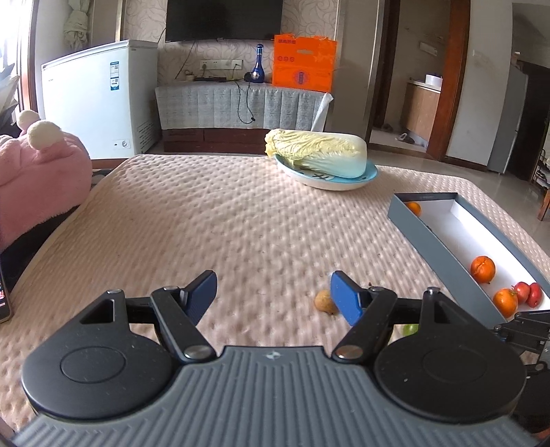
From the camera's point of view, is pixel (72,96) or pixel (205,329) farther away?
Pixel (72,96).
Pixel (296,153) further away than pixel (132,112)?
No.
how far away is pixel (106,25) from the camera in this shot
1.4 m.
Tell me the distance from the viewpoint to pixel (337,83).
1.9 m.
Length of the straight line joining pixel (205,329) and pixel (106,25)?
2.5 m.
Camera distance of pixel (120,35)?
1.5 m.
